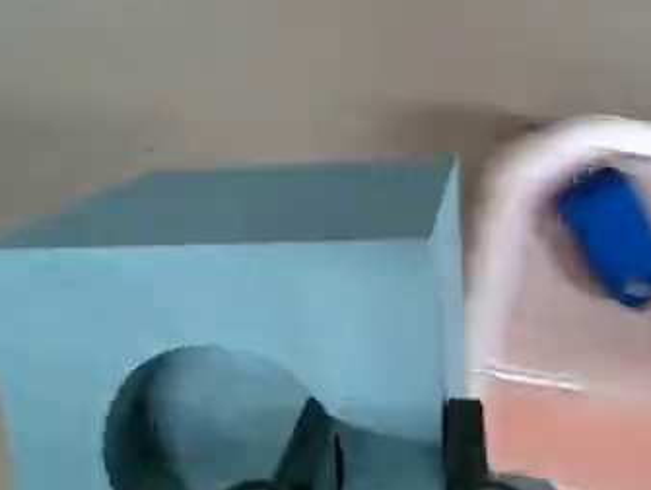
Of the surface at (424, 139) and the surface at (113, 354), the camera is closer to the surface at (113, 354).
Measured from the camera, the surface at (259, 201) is 6.9 in away.
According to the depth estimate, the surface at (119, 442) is 6.5 in from the camera.
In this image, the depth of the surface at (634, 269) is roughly 18.3 in.
